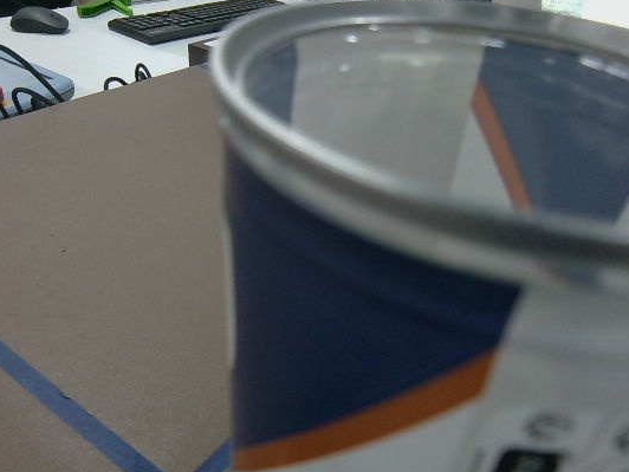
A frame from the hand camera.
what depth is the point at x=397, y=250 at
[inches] about 3.8 inches
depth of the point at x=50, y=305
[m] about 0.325 meters
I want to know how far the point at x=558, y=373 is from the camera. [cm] about 9.9 centimeters
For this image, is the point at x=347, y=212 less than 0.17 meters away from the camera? yes
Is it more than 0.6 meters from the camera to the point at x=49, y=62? yes
